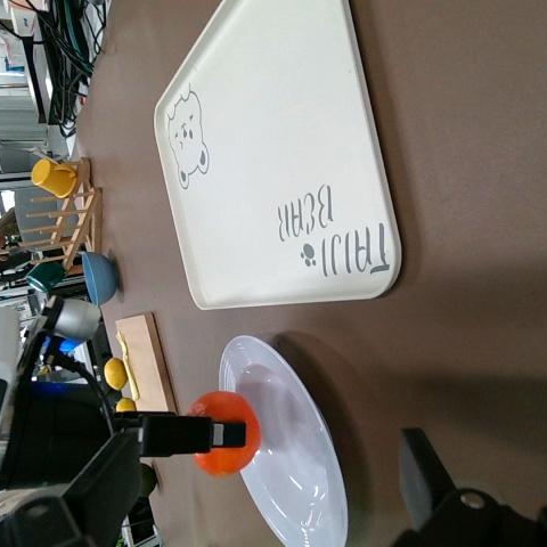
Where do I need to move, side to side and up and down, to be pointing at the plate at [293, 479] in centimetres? Right by 0.6 centimeters and down by 17.7 centimeters
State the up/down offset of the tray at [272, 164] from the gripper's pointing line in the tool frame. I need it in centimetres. Up by 12.9 centimeters
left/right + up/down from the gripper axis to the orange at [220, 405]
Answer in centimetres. Left by 6.0 centimeters and down by 8.7 centimeters
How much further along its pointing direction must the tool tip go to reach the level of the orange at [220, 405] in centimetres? 23.3 centimeters
